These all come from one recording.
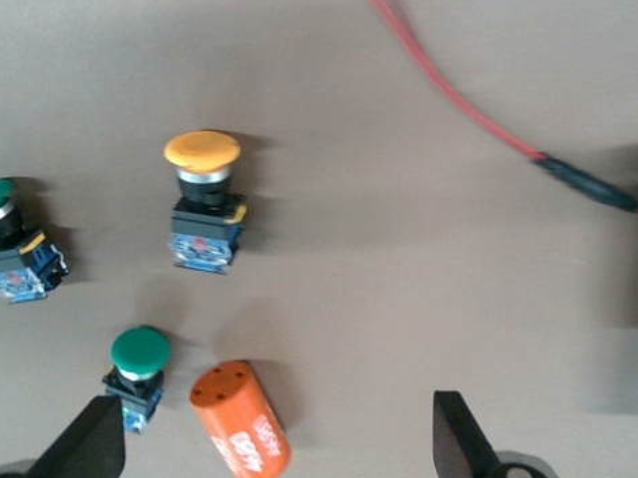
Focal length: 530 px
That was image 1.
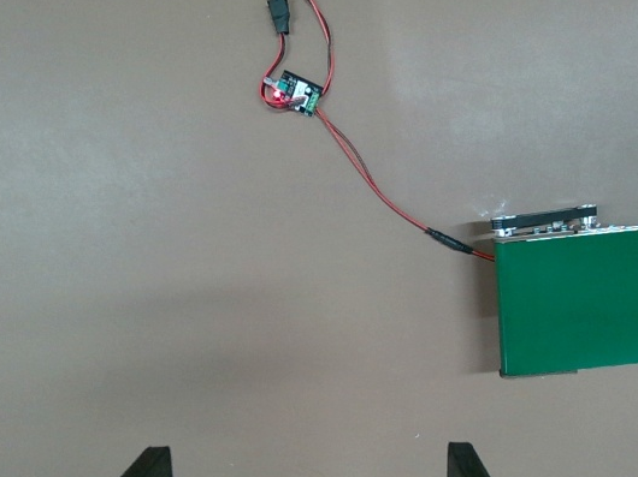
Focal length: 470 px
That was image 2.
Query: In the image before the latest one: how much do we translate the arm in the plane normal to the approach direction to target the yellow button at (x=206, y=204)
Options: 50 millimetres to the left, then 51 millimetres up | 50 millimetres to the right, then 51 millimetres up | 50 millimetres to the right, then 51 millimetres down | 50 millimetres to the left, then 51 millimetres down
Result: 50 millimetres to the left, then 51 millimetres up
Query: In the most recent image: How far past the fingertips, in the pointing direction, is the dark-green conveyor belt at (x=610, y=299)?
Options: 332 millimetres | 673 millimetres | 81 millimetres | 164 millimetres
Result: 332 millimetres
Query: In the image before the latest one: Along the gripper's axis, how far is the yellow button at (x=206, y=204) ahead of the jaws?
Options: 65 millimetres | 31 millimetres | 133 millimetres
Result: 133 millimetres
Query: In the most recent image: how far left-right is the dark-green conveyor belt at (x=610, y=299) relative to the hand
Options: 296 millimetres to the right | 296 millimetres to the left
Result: 296 millimetres to the right
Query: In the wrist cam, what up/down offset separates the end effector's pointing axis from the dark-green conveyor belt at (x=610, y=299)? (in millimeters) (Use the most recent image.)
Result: 11 millimetres up.
